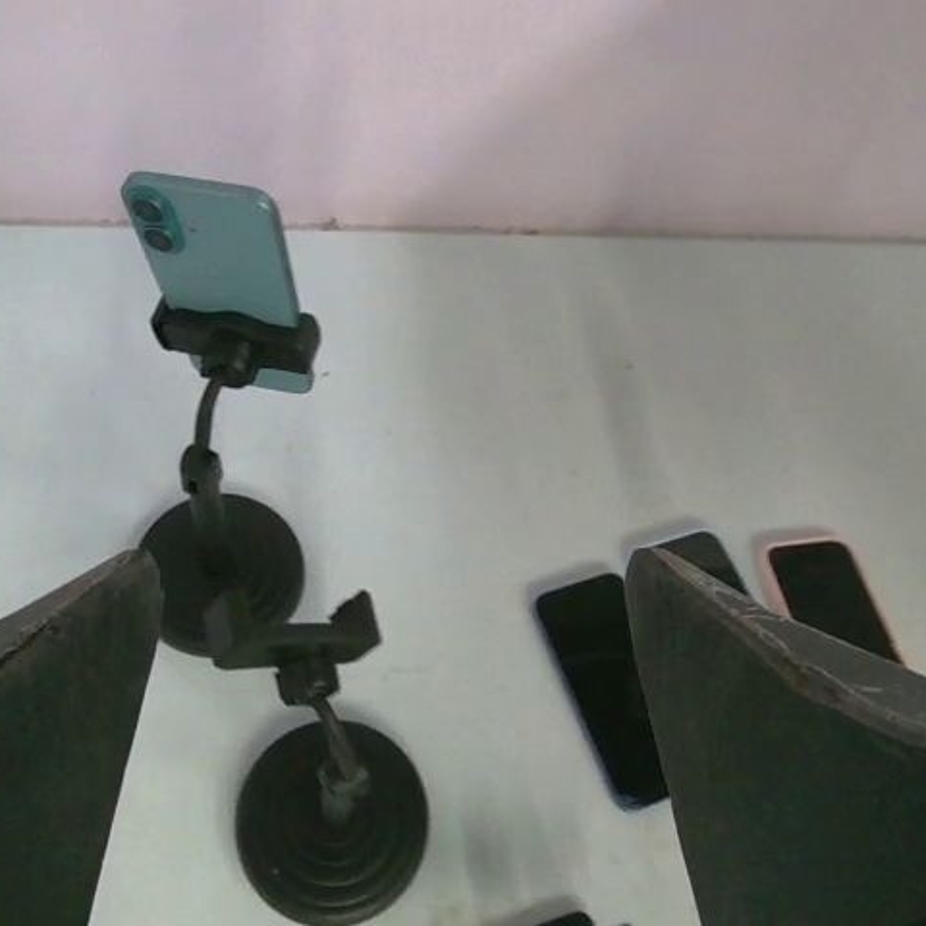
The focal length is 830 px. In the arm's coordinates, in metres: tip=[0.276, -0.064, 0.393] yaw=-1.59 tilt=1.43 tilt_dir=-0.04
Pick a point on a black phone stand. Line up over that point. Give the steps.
Black phone stand: at (224, 548)
Where the gripper would land: (337, 796)
Gap right in the image ≈ -0.072 m
Gap up in the image ≈ 0.162 m
Image right, in the arm's axes = (cos(yaw), sin(yaw)) = (cos(-1.59), sin(-1.59)) = (-0.019, -1.000)
Image up, in the arm's axes = (-sin(yaw), cos(yaw)) = (1.000, -0.019)
Move = gap right * image right + gap up * image up = -0.072 * (-0.019, -1.000) + 0.162 * (1.000, -0.019) = (0.163, 0.069) m
Goal = tip + move = (0.276, -0.064) + (0.163, 0.069) = (0.439, 0.005) m
Distance to move = sqrt(0.163^2 + 0.069^2) = 0.177 m
Lined up already (within 0.02 m)? 0.177 >= 0.02, so no
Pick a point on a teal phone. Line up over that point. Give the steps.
Teal phone: at (207, 222)
Where the gripper would land: (337, 796)
Gap right in the image ≈ -0.068 m
Gap up in the image ≈ 0.218 m
Image right, in the arm's axes = (cos(yaw), sin(yaw)) = (cos(-1.59), sin(-1.59)) = (-0.019, -1.000)
Image up, in the arm's axes = (-sin(yaw), cos(yaw)) = (1.000, -0.019)
Move = gap right * image right + gap up * image up = -0.068 * (-0.019, -1.000) + 0.218 * (1.000, -0.019) = (0.219, 0.064) m
Goal = tip + move = (0.276, -0.064) + (0.219, 0.064) = (0.495, 0.000) m
Distance to move = sqrt(0.219^2 + 0.064^2) = 0.228 m
Lined up already (within 0.02 m)? 0.228 >= 0.02, so no
